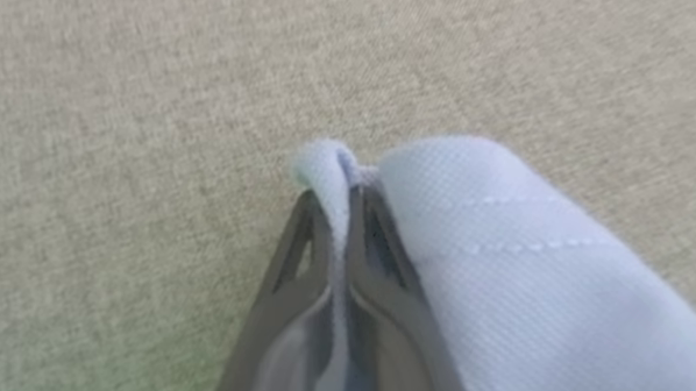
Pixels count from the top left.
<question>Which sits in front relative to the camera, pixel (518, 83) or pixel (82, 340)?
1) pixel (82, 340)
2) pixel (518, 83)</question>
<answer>1</answer>
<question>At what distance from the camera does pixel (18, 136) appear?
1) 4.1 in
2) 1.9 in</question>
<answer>1</answer>
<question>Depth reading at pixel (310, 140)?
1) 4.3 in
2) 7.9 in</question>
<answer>1</answer>
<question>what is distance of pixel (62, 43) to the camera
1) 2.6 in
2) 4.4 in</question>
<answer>2</answer>
